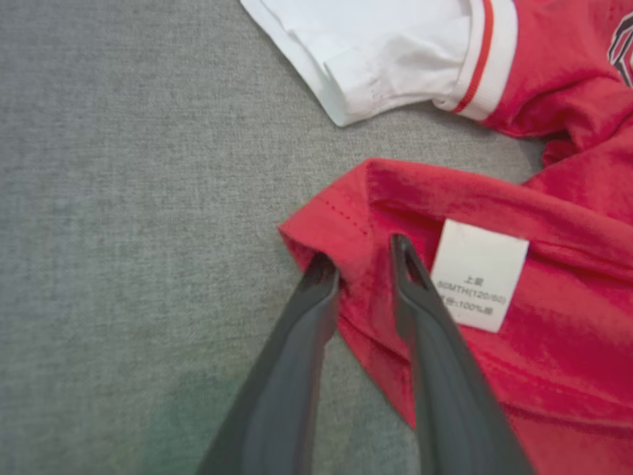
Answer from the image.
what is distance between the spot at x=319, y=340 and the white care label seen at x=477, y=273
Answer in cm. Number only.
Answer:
5.7
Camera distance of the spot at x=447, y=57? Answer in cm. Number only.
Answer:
11.1
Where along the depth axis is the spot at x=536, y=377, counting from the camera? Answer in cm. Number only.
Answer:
9.6
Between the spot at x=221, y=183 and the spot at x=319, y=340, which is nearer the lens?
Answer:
spot at x=319, y=340
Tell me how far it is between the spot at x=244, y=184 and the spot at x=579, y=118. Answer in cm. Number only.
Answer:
12.4
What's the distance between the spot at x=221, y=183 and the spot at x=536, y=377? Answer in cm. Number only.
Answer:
12.0
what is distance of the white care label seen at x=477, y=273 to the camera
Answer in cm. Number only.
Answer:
9.6
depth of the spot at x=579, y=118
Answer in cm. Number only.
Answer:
10.5
